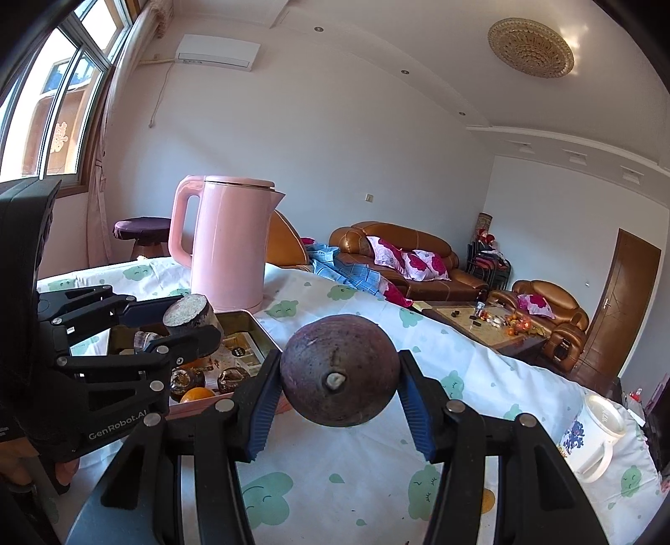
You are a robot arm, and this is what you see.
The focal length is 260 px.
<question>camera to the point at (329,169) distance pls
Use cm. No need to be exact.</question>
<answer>256 cm</answer>
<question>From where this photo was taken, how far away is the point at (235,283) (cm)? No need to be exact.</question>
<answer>39 cm</answer>
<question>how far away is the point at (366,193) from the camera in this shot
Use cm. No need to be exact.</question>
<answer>286 cm</answer>
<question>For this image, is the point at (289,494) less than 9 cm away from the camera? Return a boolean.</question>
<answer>false</answer>
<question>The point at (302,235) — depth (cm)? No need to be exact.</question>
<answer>269 cm</answer>
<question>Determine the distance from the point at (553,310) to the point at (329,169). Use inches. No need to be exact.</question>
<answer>131 in</answer>
